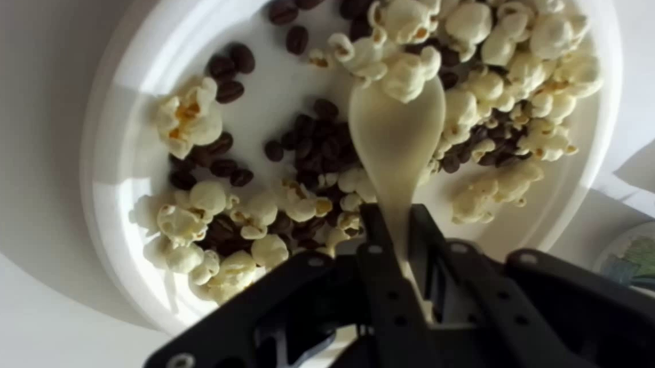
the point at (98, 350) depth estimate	20.3cm.
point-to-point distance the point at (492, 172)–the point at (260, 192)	11.2cm.
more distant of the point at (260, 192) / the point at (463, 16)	The point at (260, 192).
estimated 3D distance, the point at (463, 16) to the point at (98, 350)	21.8cm.
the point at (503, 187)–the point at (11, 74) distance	20.0cm.
